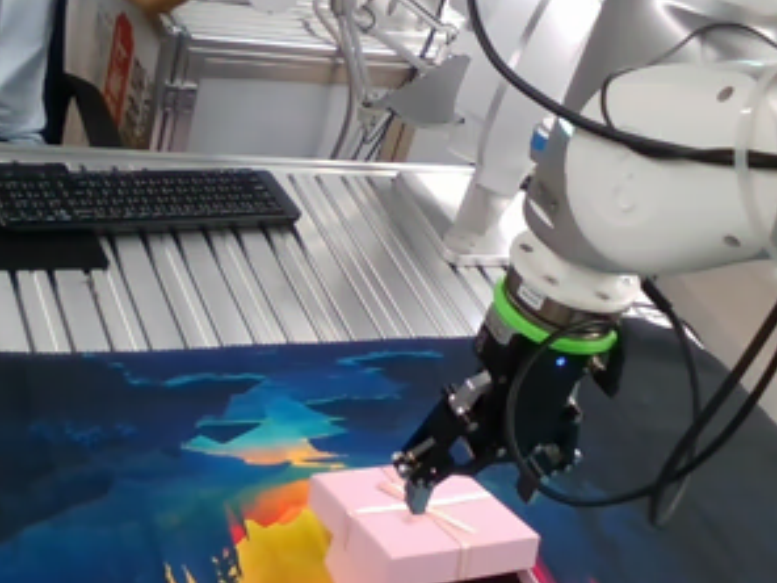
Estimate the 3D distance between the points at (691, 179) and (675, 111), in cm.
3.2
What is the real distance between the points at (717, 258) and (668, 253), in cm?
2.2
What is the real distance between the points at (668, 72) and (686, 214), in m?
0.068
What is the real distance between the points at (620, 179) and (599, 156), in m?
0.017
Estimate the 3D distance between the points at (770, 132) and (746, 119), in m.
0.013
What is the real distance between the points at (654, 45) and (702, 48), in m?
0.040
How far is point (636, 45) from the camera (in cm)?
66.5
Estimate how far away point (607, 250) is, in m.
0.572
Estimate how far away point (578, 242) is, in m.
0.736
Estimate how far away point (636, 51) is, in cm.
66.5
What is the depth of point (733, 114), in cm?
50.9
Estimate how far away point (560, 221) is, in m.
0.738
